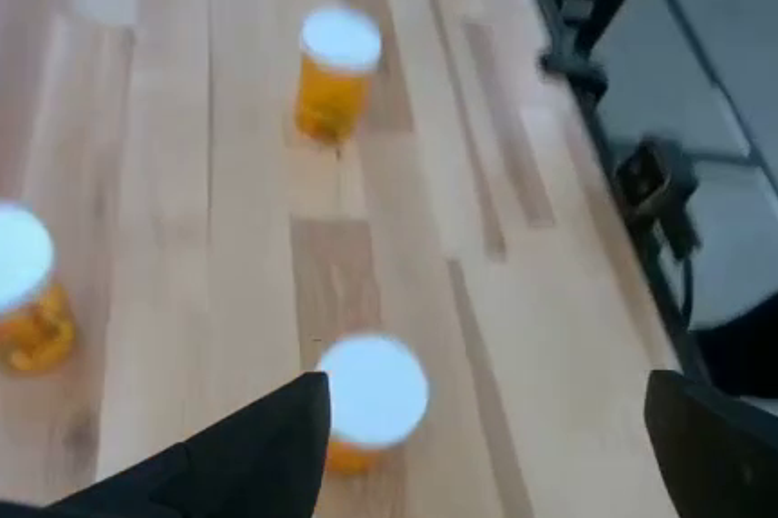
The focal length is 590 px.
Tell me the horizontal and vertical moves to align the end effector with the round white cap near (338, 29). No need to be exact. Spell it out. Left: three inches and up: three inches.
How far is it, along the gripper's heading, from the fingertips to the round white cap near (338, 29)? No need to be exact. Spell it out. Ten inches.
